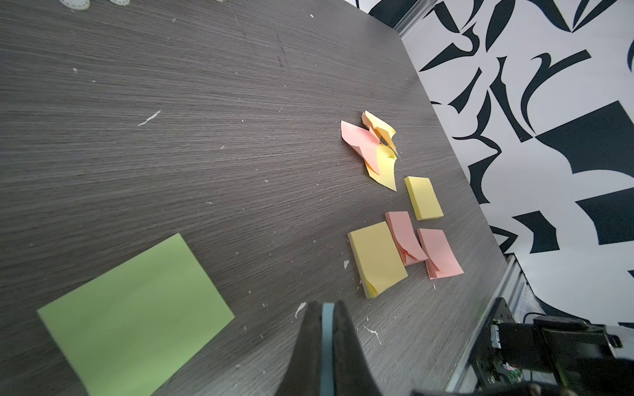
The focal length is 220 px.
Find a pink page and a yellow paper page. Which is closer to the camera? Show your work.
Pink page: pixel (399, 223), depth ≈ 34.4 cm
Yellow paper page: pixel (423, 198), depth ≈ 41.1 cm
Compare the depths: 34.4 < 41.1
Closer: pink page
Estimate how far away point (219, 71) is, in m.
0.25
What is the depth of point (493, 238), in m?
0.58
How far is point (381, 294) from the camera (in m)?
0.28
